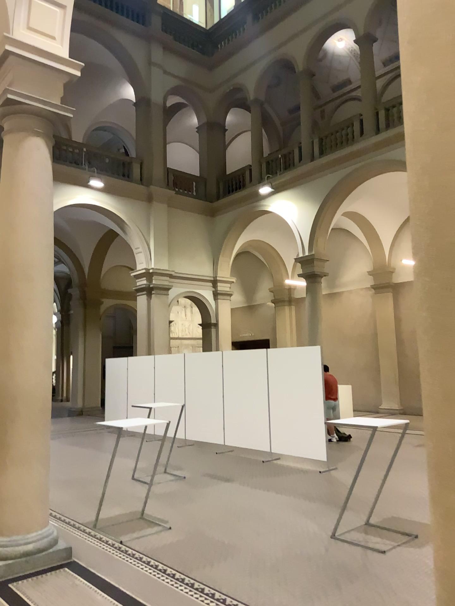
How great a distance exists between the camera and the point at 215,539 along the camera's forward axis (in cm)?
468

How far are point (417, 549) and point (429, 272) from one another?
386cm

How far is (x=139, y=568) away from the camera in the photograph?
13.4ft

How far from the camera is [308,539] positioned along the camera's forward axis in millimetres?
4688

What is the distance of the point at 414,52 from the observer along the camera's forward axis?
160 cm

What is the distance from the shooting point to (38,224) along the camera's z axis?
4805 mm

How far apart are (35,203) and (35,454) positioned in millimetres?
2324

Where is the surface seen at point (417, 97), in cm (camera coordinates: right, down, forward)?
(60, -63, 159)

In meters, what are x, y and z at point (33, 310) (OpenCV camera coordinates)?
(-1.77, 0.13, 4.62)

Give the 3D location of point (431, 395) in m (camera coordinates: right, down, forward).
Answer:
(0.59, 0.29, 1.46)

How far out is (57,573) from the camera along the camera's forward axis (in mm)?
4066

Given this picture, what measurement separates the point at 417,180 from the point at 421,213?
112mm

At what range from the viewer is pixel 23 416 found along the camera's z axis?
4.45m

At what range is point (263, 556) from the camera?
14.2 ft

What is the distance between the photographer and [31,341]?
456 centimetres
